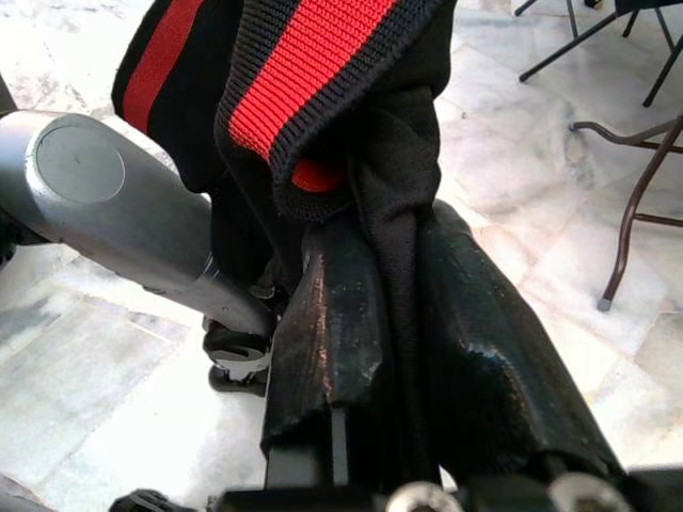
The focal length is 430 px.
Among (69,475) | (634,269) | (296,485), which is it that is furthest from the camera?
(634,269)

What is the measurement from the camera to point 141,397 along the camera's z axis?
2.611 feet

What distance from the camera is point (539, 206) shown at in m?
1.075

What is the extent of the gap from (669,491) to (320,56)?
81 millimetres

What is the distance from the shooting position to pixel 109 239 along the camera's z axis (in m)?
0.286

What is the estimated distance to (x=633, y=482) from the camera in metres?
0.060

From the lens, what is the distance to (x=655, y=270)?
3.300 ft

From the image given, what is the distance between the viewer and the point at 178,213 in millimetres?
318

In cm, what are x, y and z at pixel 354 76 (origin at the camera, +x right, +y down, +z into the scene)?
(0.2, -2.7, 6.6)

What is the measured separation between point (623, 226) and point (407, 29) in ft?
3.436

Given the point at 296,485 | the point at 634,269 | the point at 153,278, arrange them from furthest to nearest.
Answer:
1. the point at 634,269
2. the point at 153,278
3. the point at 296,485

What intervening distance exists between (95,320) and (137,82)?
0.801m

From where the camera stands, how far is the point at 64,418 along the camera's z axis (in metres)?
0.770

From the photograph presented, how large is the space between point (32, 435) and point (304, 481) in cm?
92.6

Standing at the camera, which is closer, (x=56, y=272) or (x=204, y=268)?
(x=204, y=268)

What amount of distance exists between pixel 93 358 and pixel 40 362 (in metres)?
0.099

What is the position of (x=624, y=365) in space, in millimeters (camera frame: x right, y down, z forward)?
(592, 238, 883)

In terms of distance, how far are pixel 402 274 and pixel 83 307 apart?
986mm

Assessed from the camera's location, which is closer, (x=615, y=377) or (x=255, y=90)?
(x=255, y=90)

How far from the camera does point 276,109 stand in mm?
71

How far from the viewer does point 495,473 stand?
0.223 ft

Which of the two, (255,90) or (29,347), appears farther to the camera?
(29,347)

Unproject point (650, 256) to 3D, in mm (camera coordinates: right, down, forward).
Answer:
(750, 11, 1025)
